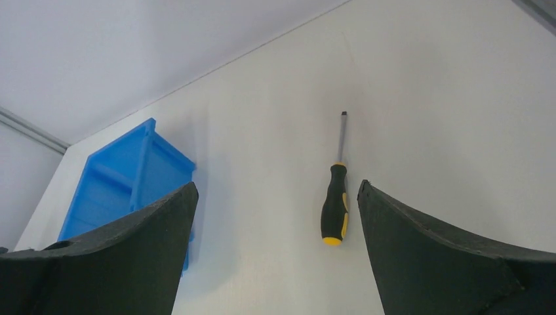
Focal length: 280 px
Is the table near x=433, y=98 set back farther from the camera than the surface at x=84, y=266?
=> yes
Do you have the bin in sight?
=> yes
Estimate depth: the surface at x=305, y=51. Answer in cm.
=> 54.7
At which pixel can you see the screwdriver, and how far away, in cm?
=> x=336, y=190, 33.0 centimetres
